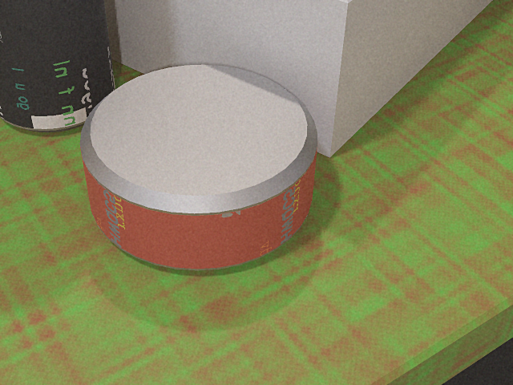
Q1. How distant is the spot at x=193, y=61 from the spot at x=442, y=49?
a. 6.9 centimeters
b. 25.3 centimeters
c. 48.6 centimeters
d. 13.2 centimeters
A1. d

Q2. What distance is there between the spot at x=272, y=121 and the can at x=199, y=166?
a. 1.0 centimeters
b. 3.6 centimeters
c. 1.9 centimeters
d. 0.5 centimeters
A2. b

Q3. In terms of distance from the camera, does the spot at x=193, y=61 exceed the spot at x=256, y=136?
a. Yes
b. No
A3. a

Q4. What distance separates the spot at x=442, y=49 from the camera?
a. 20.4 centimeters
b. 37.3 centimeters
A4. b

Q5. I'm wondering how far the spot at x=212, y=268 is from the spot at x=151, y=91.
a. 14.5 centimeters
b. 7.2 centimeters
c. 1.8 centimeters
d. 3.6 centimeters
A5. b

